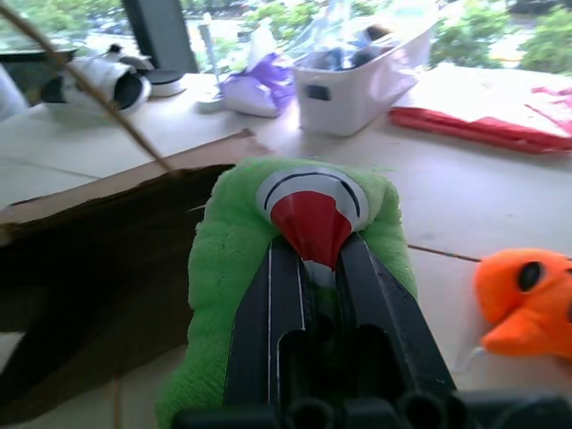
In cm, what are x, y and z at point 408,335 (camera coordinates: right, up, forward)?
(2.2, -2.1, 6.1)

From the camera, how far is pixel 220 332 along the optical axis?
86 millimetres

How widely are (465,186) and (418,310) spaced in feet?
1.104

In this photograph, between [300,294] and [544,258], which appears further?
[544,258]

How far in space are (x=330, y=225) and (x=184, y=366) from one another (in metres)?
0.047

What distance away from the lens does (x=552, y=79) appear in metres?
0.477

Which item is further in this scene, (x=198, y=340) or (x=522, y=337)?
(x=522, y=337)

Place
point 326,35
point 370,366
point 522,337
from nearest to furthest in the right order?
point 370,366 → point 522,337 → point 326,35

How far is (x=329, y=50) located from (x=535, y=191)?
28.6 centimetres

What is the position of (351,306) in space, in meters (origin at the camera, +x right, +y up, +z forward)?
(0.013, -0.017, 0.064)

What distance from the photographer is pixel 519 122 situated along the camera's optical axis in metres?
0.404

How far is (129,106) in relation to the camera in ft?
2.033

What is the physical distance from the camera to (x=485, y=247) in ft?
0.962

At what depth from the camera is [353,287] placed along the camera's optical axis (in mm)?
67

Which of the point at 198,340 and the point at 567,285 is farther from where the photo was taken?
the point at 567,285

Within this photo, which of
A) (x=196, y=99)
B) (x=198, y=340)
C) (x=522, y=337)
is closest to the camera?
(x=198, y=340)

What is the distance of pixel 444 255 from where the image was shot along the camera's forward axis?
11.47 inches

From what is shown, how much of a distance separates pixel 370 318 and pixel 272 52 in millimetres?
563

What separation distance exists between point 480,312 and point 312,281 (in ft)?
0.750

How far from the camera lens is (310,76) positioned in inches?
16.50

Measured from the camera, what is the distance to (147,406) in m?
0.224

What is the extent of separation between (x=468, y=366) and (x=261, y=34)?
51.6 centimetres

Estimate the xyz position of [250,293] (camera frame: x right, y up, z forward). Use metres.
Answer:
(-0.006, -0.016, 0.071)
